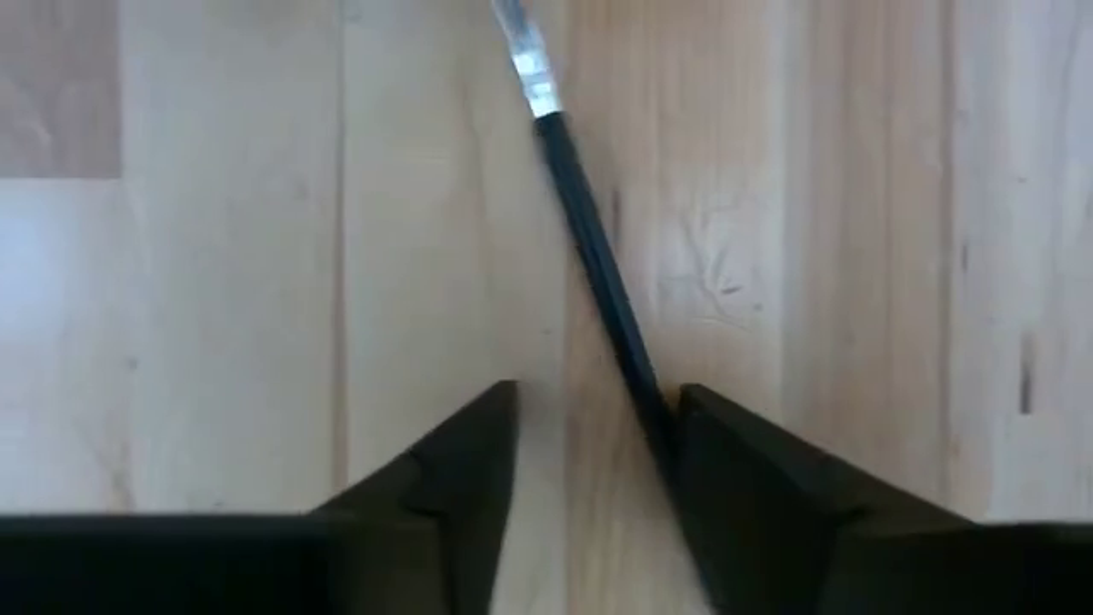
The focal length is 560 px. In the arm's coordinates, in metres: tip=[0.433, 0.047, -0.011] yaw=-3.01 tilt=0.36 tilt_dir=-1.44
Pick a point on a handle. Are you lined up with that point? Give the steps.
Handle: pixel (617, 325)
Going straight down, the gripper lands at: (600, 404)
Error right in the picture ≈ 0.003 m
Error up in the picture ≈ 0.016 m
Picture right, in the arm's axes = (cos(yaw), sin(yaw)) = (cos(-3.01), sin(-3.01)) = (-0.991, -0.131)
Picture up, in the arm's axes = (-sin(yaw), cos(yaw)) = (0.131, -0.991)
Move = error right × picture right + error up × picture up = 0.003 × (-0.991, -0.131) + 0.016 × (0.131, -0.991) = (-0.001, -0.016) m
Target = tip + move = (0.433, 0.047) + (-0.001, -0.016) = (0.432, 0.031) m
Length of the move = √((-0.001)² + (-0.016)²) = 0.016 m
Lined up (within 0.02 m)? 0.016 < 0.02, so yes
